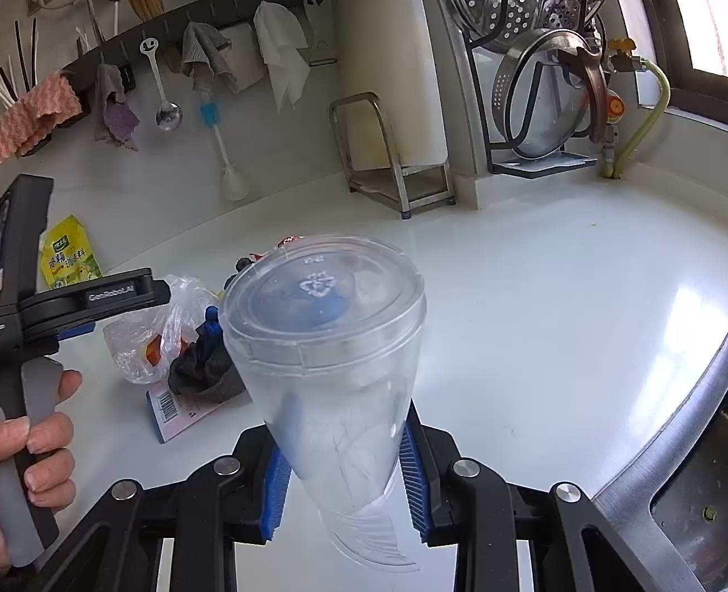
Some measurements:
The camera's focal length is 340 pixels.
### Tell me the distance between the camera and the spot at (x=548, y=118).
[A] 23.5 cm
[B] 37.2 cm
B

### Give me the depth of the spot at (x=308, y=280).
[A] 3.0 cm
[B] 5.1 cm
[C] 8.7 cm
C

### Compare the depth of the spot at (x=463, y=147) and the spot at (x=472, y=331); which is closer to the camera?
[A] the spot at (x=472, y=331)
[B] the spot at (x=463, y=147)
A

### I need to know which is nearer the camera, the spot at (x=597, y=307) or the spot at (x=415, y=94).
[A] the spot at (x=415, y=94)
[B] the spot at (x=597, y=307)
B

